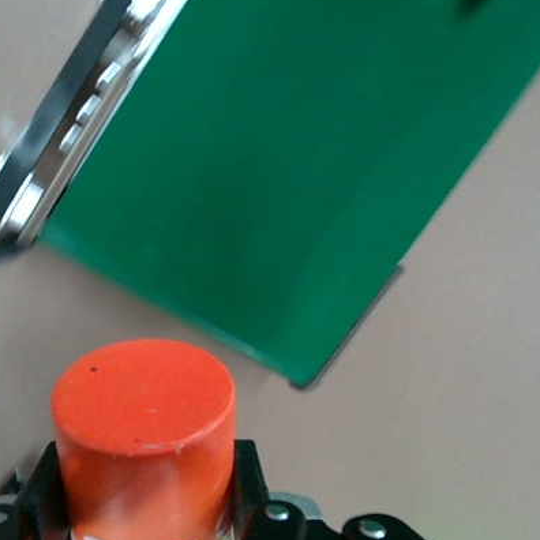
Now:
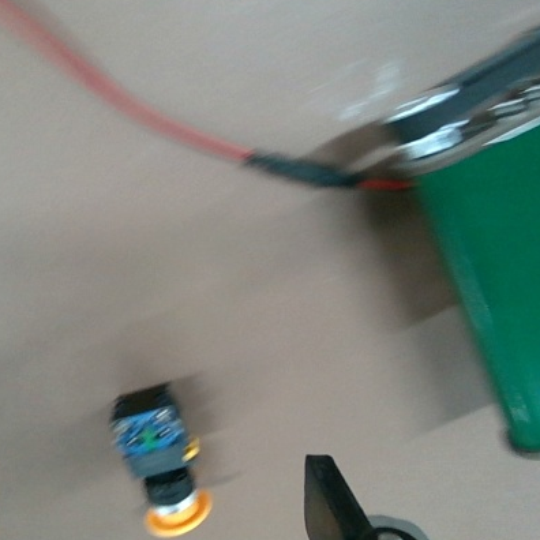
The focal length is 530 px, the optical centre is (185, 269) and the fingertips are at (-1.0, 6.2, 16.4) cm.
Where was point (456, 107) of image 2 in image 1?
[27, 158]
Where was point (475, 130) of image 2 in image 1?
[49, 174]
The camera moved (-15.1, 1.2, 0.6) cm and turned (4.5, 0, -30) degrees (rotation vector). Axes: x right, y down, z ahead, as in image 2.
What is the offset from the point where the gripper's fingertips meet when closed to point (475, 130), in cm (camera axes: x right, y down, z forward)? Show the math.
In image 1: (49, 174)
Lens distortion: small
Without the rotation = (49, 174) rotated by (-4.5, 0, 30) degrees = (105, 160)
Parallax in x = 105 - 475 = -370 px
Pixels from centre = 105 - 185 = -80 px
Depth = (focal length · move right - pixels from centre · move ahead) / parallax = (530 · (-15.1) - (-80) · 0.6) / (-370) = (-8003 - (-48)) / (-370) = -7955 / (-370) = 21.5 cm
Right of the camera = (x - centre x) · depth / focal length = (475 - 185) · 21.5 / 530 = 11.8 cm
Down from the camera = (y - centre y) · depth / focal length = (130 - 269) · 21.5 / 530 = -5.6 cm
From the fingertips = (right, down, depth) - fingertips = (11.8, -5.6, 21.5) - (-1.0, 6.2, 16.4) = (12.8, -11.8, 5.1) cm
Between the fingers? no
